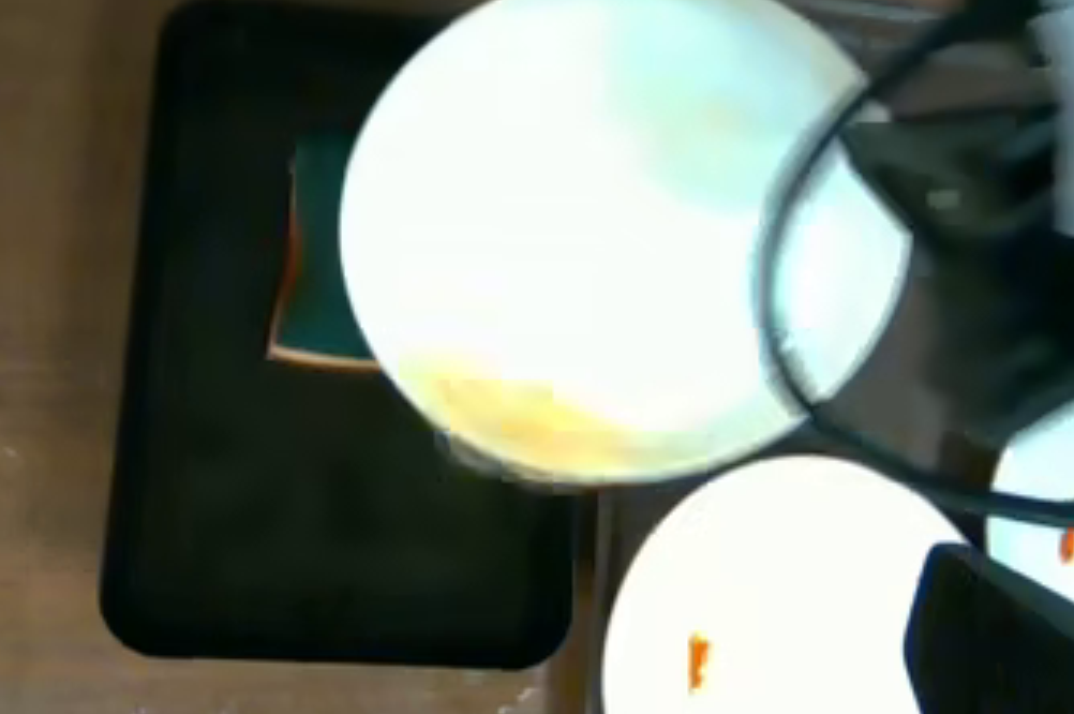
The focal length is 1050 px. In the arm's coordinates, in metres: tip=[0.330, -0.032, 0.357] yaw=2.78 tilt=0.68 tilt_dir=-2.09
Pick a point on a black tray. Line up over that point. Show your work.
Black tray: at (310, 541)
Going straight down, the gripper lands at: (289, 496)
Offset right in the picture ~ 0.010 m
Offset up in the picture ~ -0.019 m
Picture right, in the arm's axes = (cos(yaw), sin(yaw)) = (cos(2.78), sin(2.78)) = (-0.935, 0.354)
Picture up, in the arm's axes = (-sin(yaw), cos(yaw)) = (-0.354, -0.935)
Move = offset right * picture right + offset up * picture up = 0.010 * (-0.935, 0.354) + (-0.019) * (-0.354, -0.935) = (-0.003, 0.021) m
Target = tip + move = (0.330, -0.032) + (-0.003, 0.021) = (0.327, -0.011) m
Distance to move = sqrt((-0.003)**2 + 0.021**2) = 0.021 m
Lined up before the move (within 0.02 m)? 0.021 >= 0.02, so no
